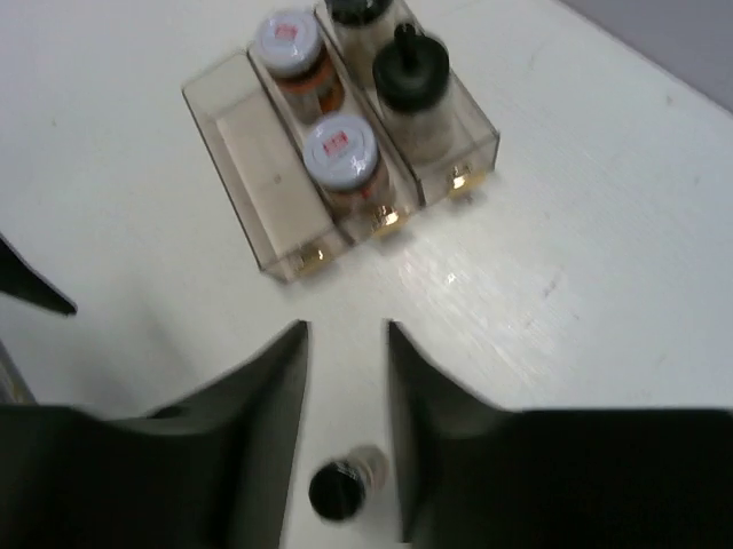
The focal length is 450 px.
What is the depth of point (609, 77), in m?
0.433
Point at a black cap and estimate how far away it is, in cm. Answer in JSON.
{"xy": [410, 69], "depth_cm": 35.2}
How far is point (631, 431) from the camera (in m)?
0.032
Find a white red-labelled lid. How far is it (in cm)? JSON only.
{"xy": [339, 151], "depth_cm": 36.5}
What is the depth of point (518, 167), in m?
0.434
